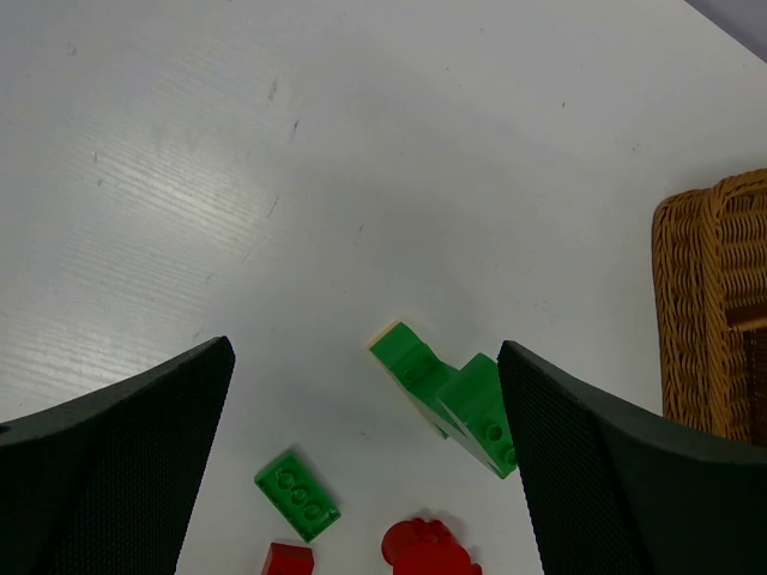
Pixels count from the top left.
Give your best guess for how wide the green lego at (x=285, y=482) is.
1: 3.2 centimetres
2: 1.7 centimetres
3: 0.9 centimetres
1: 3.2 centimetres

Need depth of the wicker tray from the camera.
1: 19.4 centimetres
2: 36.3 centimetres
2: 36.3 centimetres

What distance is the green lego at (x=285, y=482) from the camera at?
1: 33.3 centimetres
2: 103.5 centimetres
3: 71.0 centimetres
4: 48.6 centimetres
1: 33.3 centimetres

